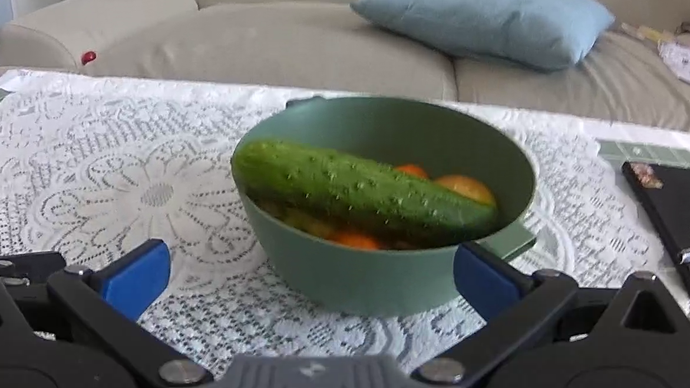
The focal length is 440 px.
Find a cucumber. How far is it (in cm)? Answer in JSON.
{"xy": [364, 195], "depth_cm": 23.2}
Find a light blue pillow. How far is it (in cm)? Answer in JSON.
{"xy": [547, 28], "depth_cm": 61.6}
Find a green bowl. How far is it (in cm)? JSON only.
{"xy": [370, 283], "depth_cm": 21.3}
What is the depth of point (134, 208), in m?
0.36
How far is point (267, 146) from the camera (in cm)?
24.3
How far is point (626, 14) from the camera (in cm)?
105.3
